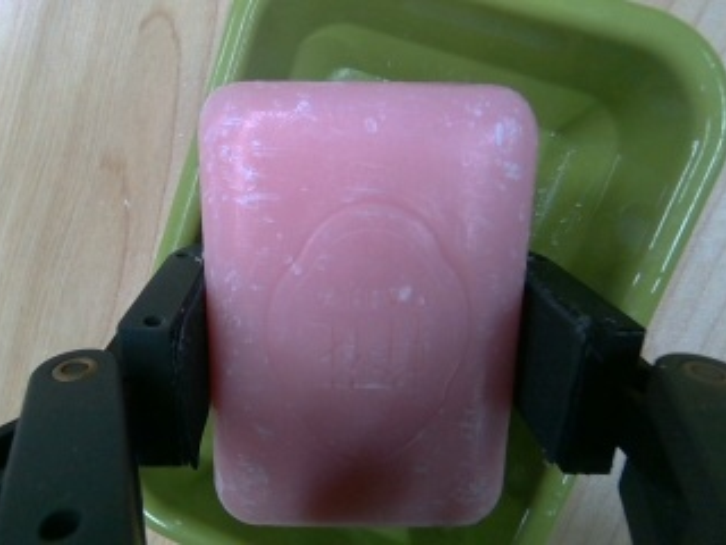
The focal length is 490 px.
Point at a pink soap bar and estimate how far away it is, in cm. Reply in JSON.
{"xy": [368, 175], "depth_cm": 6.3}
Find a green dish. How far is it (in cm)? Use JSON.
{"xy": [615, 73], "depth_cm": 8.9}
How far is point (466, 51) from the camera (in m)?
0.099
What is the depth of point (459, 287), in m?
0.068
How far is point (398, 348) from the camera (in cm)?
6.8
